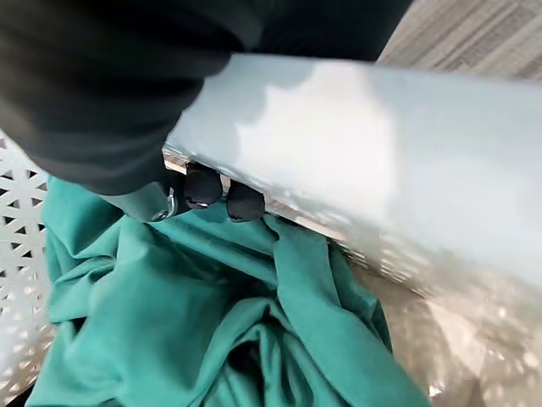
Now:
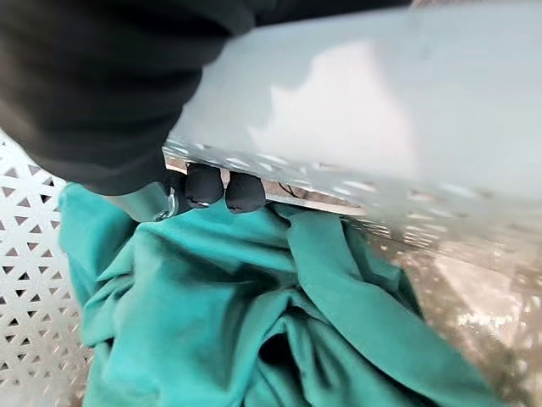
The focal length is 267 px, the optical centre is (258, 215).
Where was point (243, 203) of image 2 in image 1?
moved
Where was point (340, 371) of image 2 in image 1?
moved
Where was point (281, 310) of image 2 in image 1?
moved
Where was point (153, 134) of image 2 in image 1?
on the gripper
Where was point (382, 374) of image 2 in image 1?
moved
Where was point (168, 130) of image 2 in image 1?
on the gripper
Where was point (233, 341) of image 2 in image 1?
moved
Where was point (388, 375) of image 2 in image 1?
moved
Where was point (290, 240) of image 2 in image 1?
moved
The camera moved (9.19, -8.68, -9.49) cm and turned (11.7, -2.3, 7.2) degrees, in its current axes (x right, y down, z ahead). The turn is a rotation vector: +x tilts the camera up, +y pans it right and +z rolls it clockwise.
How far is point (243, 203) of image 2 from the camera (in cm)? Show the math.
In image 1: it moved, so can't triangulate
Depth by eye ≈ 9.9 cm
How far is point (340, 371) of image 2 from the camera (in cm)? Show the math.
In image 1: it moved, so can't triangulate
Depth by eye ≈ 9.4 cm
